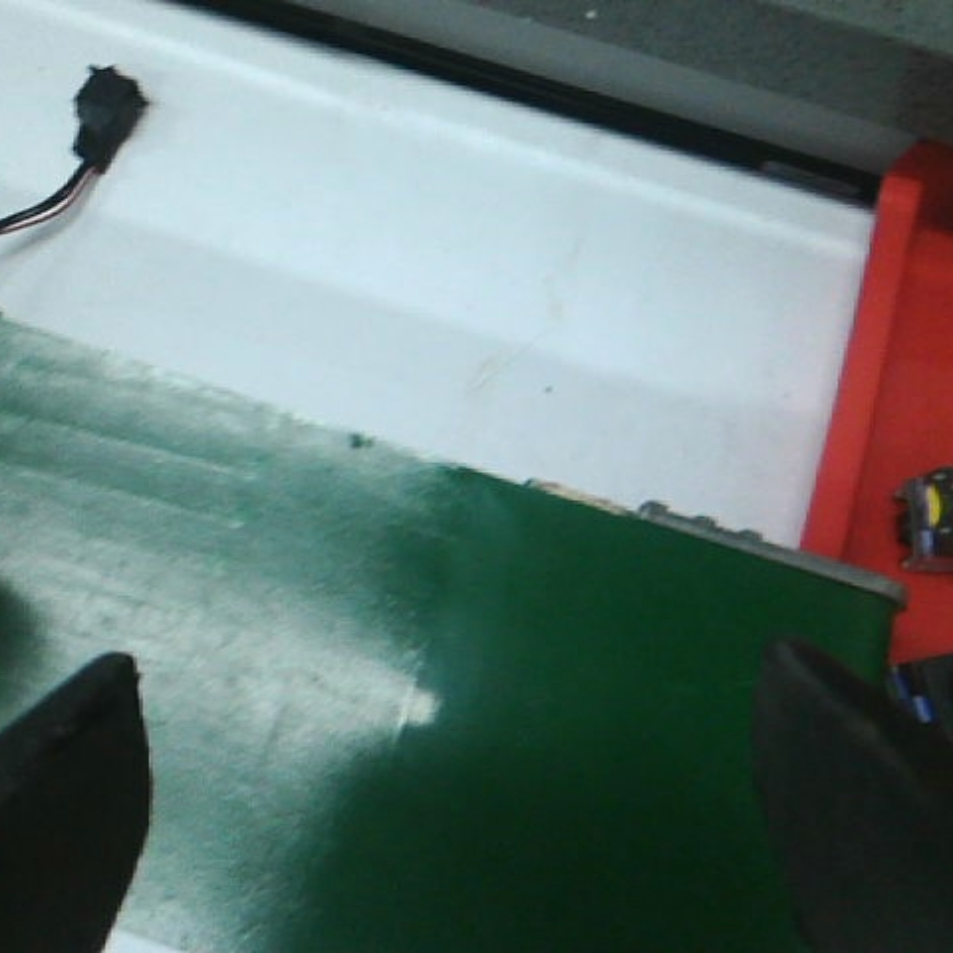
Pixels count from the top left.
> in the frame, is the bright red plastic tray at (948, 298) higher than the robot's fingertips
Yes.
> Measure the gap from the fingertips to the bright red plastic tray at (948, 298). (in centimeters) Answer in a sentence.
The bright red plastic tray at (948, 298) is located 33.4 cm from the end effector's fingertips.
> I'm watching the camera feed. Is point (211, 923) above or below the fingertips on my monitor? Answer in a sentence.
In the photo, point (211, 923) is below the fingertips.
